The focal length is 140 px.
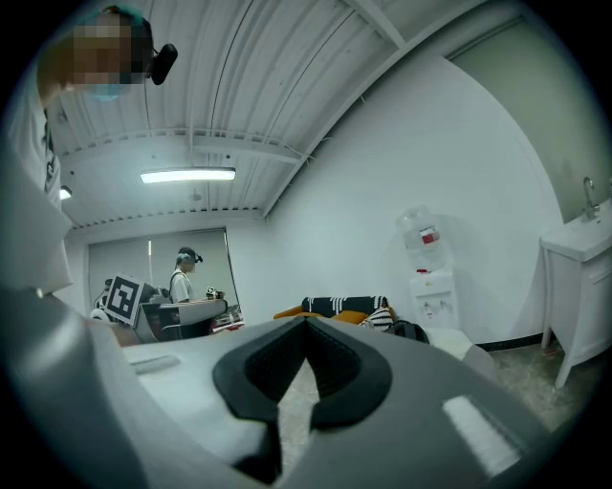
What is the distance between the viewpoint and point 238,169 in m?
2.03

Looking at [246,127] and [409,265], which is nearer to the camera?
[409,265]

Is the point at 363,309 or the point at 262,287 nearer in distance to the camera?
the point at 363,309

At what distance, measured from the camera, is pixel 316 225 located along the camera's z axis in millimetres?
2114

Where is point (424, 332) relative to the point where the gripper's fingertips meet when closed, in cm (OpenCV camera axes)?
(74.6, 49.4, 55.8)

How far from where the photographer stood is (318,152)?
1903mm

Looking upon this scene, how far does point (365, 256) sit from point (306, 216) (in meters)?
1.18

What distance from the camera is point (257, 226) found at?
3.45 m

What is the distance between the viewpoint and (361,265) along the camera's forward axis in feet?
5.08

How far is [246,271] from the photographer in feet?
9.95

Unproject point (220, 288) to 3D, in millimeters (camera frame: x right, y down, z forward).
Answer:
(-1812, 936, 2760)

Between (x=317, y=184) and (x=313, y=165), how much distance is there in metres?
0.34

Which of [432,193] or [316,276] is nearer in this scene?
[432,193]

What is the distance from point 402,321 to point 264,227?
3.34m

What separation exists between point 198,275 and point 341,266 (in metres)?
2.87

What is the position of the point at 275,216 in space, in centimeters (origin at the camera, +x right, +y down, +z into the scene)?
(-66.8, -65.9, 320.8)

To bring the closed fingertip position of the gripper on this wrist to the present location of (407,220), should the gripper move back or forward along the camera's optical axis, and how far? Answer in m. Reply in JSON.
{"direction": "forward", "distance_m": 0.778}

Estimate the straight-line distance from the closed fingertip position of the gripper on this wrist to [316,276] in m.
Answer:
2.19

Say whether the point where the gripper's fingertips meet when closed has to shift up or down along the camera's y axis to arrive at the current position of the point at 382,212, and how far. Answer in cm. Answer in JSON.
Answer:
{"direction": "up", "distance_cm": 37.2}

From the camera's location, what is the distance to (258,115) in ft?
4.24

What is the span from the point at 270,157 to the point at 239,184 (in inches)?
37.88

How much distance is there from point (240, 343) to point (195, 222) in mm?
3589

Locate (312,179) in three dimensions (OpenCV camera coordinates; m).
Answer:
(0.107, -1.016, 2.095)

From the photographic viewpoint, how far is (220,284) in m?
2.79

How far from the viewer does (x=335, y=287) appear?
1924mm

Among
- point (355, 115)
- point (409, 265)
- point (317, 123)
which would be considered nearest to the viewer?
point (409, 265)

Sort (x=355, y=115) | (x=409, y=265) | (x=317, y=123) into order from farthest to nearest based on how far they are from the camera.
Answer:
(x=317, y=123) > (x=355, y=115) > (x=409, y=265)
